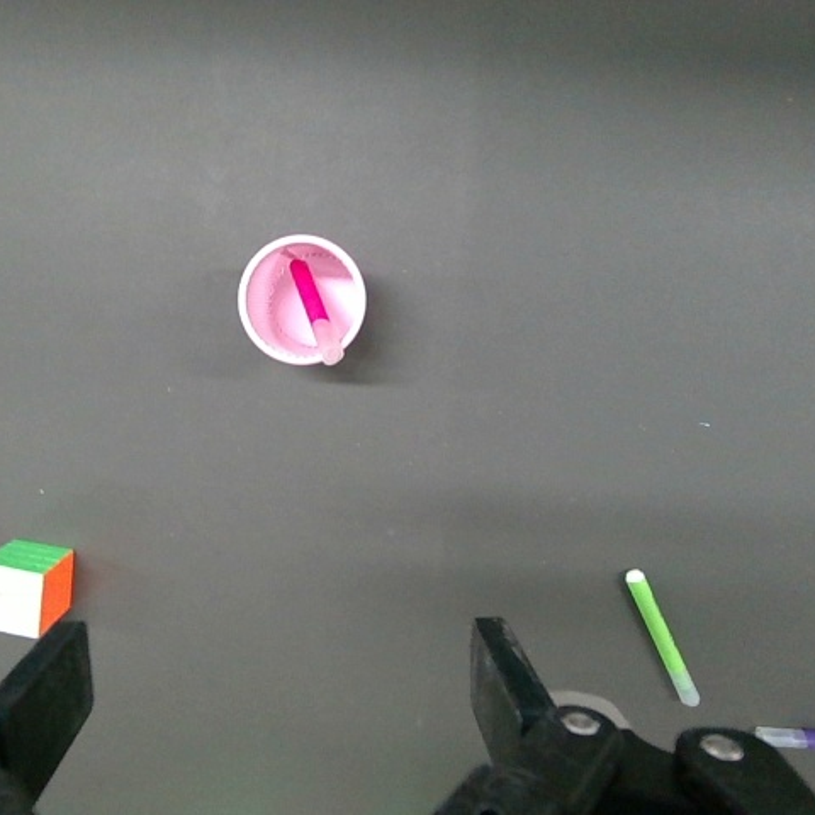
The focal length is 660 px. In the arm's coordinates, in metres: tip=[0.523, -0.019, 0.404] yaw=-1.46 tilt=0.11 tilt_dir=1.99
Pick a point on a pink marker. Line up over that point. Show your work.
Pink marker: at (328, 340)
Going straight down, the gripper lands at: (362, 429)
Offset right in the image ≈ -0.018 m
Offset up in the image ≈ 0.077 m
Image right, in the arm's axes = (cos(yaw), sin(yaw)) = (cos(-1.46), sin(-1.46)) = (0.111, -0.994)
Image up, in the arm's axes = (-sin(yaw), cos(yaw)) = (0.994, 0.111)
Move = offset right · image right + offset up · image up = -0.018 · (0.111, -0.994) + 0.077 · (0.994, 0.111) = (0.075, 0.026) m
New position = tip + move = (0.523, -0.019) + (0.075, 0.026) = (0.598, 0.007) m
Length of the move = √(0.075² + 0.026²) = 0.079 m
Already lined up (within 0.02 m)? 0.079 ≥ 0.02, so no
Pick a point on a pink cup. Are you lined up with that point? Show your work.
Pink cup: at (272, 306)
Going straight down, the gripper lands at: (362, 429)
Offset right in the image ≈ -0.071 m
Offset up in the image ≈ 0.105 m
Image right, in the arm's axes = (cos(yaw), sin(yaw)) = (cos(-1.46), sin(-1.46)) = (0.111, -0.994)
Image up, in the arm's axes = (-sin(yaw), cos(yaw)) = (0.994, 0.111)
Move = offset right · image right + offset up · image up = -0.071 · (0.111, -0.994) + 0.105 · (0.994, 0.111) = (0.096, 0.082) m
New position = tip + move = (0.523, -0.019) + (0.096, 0.082) = (0.619, 0.063) m
Length of the move = √(0.096² + 0.082²) = 0.126 m
Lined up (within 0.02 m)? 0.126 ≥ 0.02, so no
